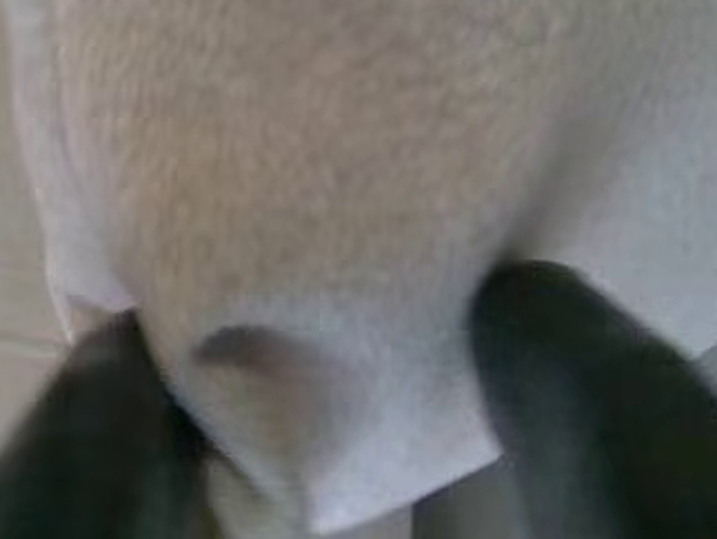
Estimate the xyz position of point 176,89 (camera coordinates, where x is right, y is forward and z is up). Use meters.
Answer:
(-0.015, 0.073, 0.015)

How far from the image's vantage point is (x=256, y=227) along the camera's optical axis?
2.91 inches

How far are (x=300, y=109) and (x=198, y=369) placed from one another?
0.02 meters

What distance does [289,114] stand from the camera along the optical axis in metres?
0.07

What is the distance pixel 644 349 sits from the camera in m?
0.08

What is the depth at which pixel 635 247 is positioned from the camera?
0.378 feet

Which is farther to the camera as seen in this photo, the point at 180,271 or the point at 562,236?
the point at 562,236

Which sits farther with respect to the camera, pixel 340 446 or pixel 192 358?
pixel 340 446

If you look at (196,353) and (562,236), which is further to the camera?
(562,236)

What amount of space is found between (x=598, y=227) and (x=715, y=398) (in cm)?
3.5

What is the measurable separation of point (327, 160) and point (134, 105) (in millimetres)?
17

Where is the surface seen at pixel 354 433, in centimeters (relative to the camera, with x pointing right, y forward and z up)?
(-0.1, 9.6, -1.7)

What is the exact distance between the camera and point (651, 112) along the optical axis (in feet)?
0.33

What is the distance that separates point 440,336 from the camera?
0.295 ft

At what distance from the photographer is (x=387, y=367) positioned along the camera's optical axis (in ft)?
0.29

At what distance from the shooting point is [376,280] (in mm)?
80

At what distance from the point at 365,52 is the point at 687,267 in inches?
2.76

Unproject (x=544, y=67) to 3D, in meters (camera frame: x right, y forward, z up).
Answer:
(0.017, 0.084, 0.019)

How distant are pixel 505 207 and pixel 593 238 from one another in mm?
25

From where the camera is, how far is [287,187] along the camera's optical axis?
7.5 centimetres
